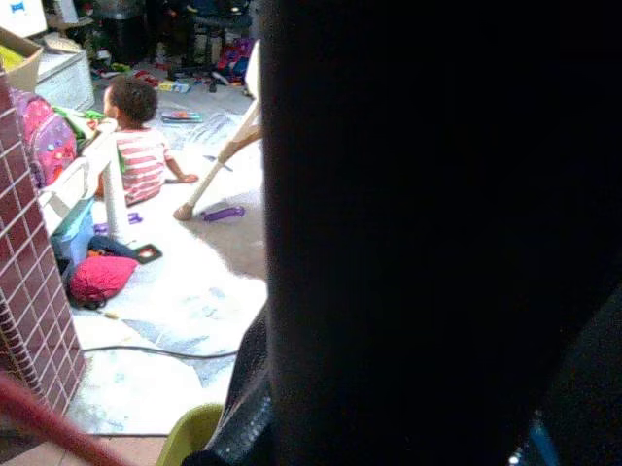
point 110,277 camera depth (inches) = 40.6
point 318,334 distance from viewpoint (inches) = 2.5
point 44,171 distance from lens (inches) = 29.8
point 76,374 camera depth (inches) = 32.8
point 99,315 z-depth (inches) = 39.4
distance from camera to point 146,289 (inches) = 42.9
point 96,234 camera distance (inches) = 46.3
